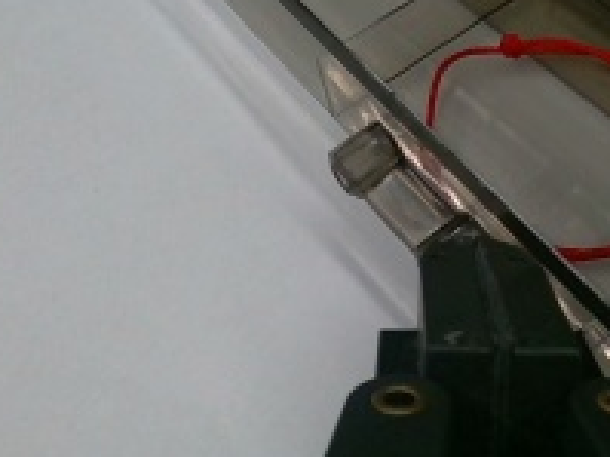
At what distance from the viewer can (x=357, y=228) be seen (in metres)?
0.13

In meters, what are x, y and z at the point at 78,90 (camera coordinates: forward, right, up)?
(0.168, -0.053, 0.033)

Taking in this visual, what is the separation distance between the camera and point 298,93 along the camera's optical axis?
0.15m

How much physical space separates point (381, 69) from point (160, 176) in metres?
0.06

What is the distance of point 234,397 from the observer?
12.3cm

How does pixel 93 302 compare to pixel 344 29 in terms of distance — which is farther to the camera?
pixel 344 29

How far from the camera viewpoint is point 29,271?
0.478 ft

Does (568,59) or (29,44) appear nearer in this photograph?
(568,59)

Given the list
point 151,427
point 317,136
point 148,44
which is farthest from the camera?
point 148,44

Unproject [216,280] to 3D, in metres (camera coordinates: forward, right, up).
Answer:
(0.135, -0.017, -0.010)

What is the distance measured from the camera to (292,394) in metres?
0.12

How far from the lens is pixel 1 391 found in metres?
0.13

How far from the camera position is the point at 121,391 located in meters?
0.13

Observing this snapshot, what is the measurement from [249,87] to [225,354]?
0.210 feet

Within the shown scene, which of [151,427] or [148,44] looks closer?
[151,427]

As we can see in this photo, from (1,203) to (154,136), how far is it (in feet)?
0.12

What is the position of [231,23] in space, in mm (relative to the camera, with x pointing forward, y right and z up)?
(169, -17, 50)

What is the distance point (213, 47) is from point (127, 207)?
4.6 centimetres

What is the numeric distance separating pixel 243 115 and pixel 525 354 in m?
0.10

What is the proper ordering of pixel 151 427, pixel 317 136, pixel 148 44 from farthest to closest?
1. pixel 148 44
2. pixel 317 136
3. pixel 151 427

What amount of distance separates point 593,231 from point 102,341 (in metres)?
0.10

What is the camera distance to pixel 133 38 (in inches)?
6.82

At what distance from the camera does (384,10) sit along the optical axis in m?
0.16
